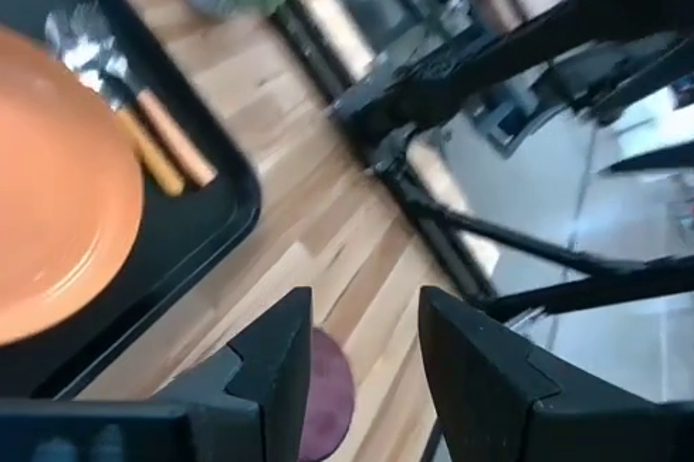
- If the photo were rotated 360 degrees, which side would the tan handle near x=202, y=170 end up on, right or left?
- left
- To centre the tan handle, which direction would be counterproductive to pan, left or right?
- right
